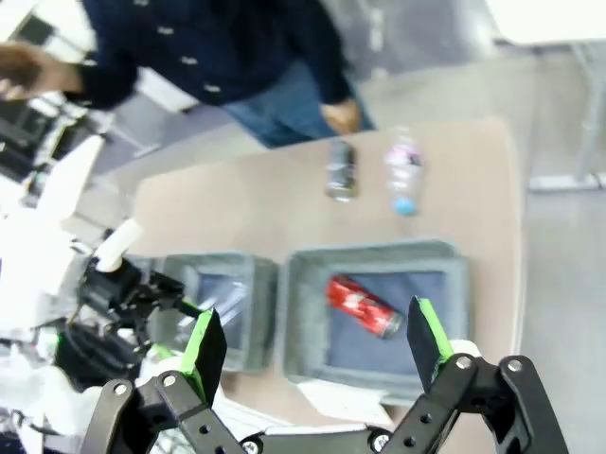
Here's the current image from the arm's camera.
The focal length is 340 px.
the black can near <341, 169> ↔ the point at <67, 209> distance - 178.1 cm
closer to viewer the black can near <341, 169> vs the point at <597, 253> - the black can near <341, 169>
depth to the point at <67, 209> - 168.9 cm
nearer the camera, the point at <524, 167> or the point at <207, 148> - the point at <524, 167>
the point at <524, 160> vs the point at <521, 360> depth delta - 120.9 cm
